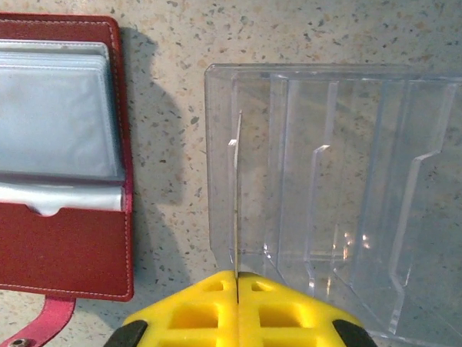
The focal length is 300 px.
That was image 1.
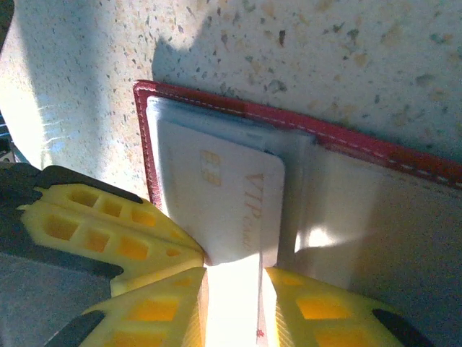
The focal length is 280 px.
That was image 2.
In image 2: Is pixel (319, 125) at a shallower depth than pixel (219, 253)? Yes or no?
Yes

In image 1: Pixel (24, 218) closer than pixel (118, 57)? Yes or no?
No

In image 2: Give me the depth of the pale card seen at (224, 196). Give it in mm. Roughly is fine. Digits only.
90

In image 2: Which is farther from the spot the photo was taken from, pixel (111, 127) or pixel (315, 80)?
pixel (111, 127)

